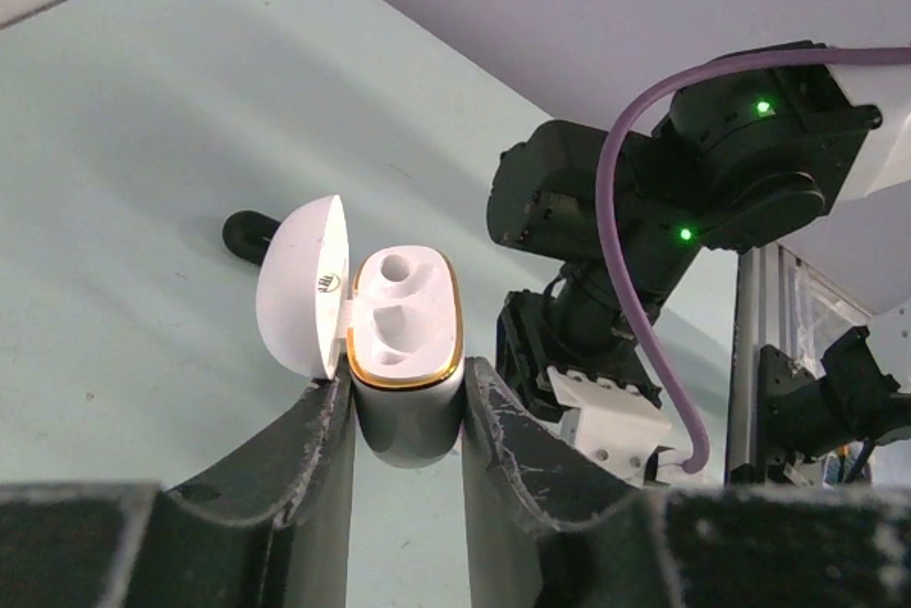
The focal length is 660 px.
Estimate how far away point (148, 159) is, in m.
0.50
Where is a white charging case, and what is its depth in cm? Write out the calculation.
Position in the image: (396, 323)
Endpoints: (277, 230), (455, 397)
Span in the image = √((455 − 277)² + (397 − 230)²) = 244 px
Actual span ≈ 4.8 cm
Depth = focal length × actual span ÷ span in the image = 660 × 4.8 ÷ 244 = 13.0 cm
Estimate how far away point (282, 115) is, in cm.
59.0
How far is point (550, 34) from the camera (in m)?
0.79
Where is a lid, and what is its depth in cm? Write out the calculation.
Position in the image: (302, 279)
Endpoints: (257, 279), (347, 289)
Span in the image = √((347 − 257)² + (289 − 279)²) = 91 px
Actual span ≈ 1.8 cm
Depth = focal length × actual span ÷ span in the image = 660 × 1.8 ÷ 91 = 13.1 cm
